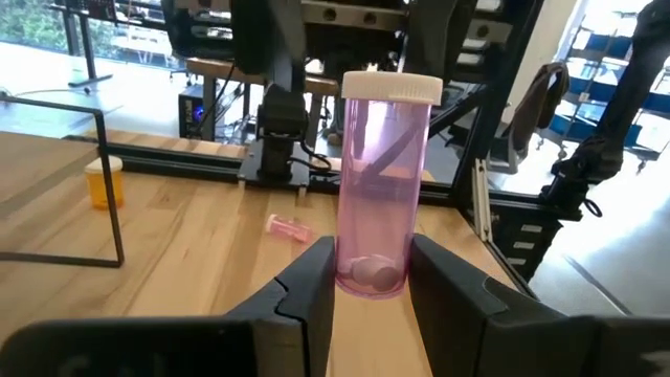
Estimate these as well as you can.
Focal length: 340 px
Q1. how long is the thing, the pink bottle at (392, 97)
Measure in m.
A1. 0.063 meters

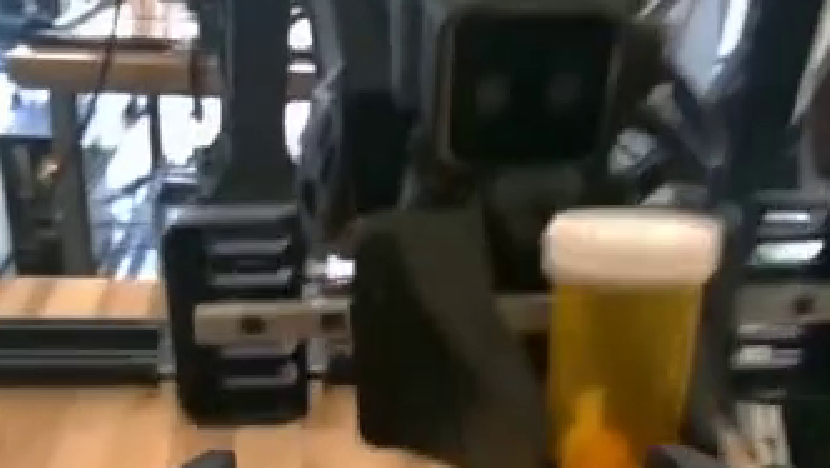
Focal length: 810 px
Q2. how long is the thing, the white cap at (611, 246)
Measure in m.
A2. 0.026 meters

